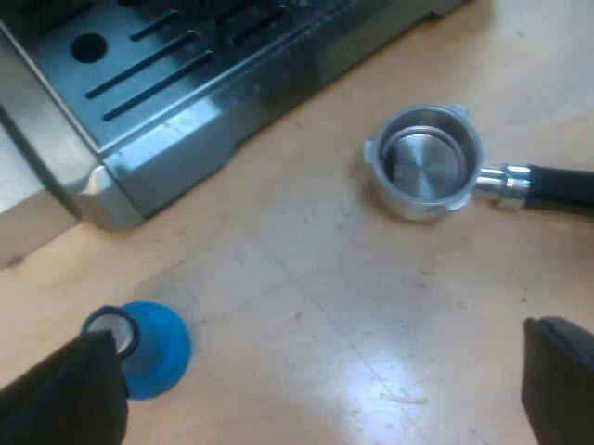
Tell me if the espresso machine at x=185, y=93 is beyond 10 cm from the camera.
yes

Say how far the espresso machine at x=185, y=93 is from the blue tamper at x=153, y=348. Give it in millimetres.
Approximately 128 mm.

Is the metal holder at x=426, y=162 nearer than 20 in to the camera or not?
yes

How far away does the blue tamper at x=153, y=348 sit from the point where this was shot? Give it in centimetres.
The blue tamper at x=153, y=348 sits about 26.5 cm away.

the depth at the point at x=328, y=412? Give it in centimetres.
Approximately 29.7 cm.

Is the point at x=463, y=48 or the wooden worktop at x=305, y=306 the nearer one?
The wooden worktop at x=305, y=306, I think.

